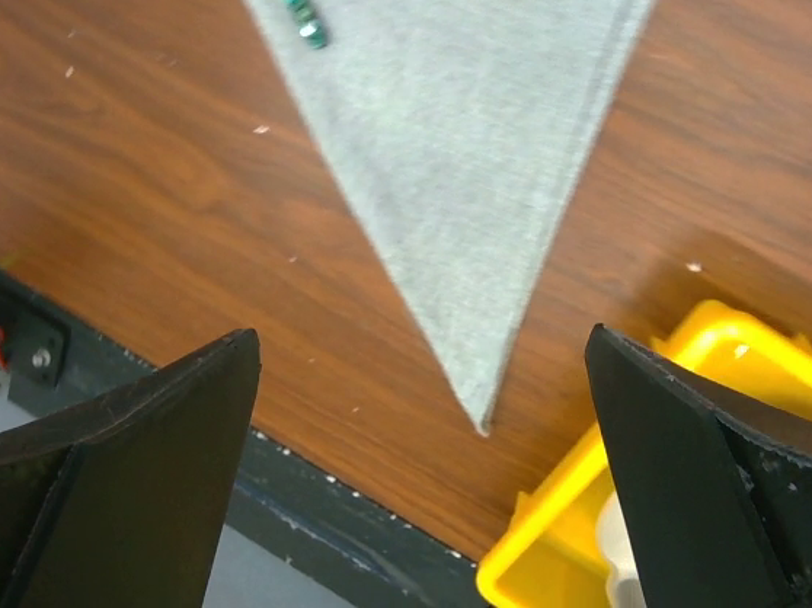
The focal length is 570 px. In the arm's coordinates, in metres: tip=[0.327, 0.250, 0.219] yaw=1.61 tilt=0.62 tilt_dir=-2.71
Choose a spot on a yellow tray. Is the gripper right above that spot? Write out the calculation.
Yellow tray: at (546, 563)
Where the gripper would land: (516, 197)
Gap right in the picture: about 0.033 m
Gap up in the picture: about -0.258 m
Picture right, in the arm's axes = (cos(yaw), sin(yaw)) = (cos(1.61), sin(1.61)) = (-0.039, 0.999)
Picture up, in the arm's axes = (-sin(yaw), cos(yaw)) = (-0.999, -0.039)
Move = gap right * picture right + gap up * picture up = 0.033 * (-0.039, 0.999) + (-0.258) * (-0.999, -0.039) = (0.256, 0.043) m
Target = tip + move = (0.327, 0.250) + (0.256, 0.043) = (0.583, 0.293) m
Length of the move = sqrt(0.256^2 + 0.043^2) = 0.260 m
Lined up (within 0.02 m)? 0.260 >= 0.02, so no
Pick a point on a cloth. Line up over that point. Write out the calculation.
Cloth: at (454, 99)
Where the gripper would land: (516, 197)
Gap right in the picture: about -0.037 m
Gap up in the picture: about 0.054 m
Picture right, in the arm's axes = (cos(yaw), sin(yaw)) = (cos(1.61), sin(1.61)) = (-0.039, 0.999)
Picture up, in the arm's axes = (-sin(yaw), cos(yaw)) = (-0.999, -0.039)
Move = gap right * picture right + gap up * picture up = -0.037 * (-0.039, 0.999) + 0.054 * (-0.999, -0.039) = (-0.053, -0.039) m
Target = tip + move = (0.327, 0.250) + (-0.053, -0.039) = (0.274, 0.211) m
Length of the move = sqrt((-0.053)^2 + (-0.039)^2) = 0.066 m
Lined up already (within 0.02 m)? 0.066 >= 0.02, so no
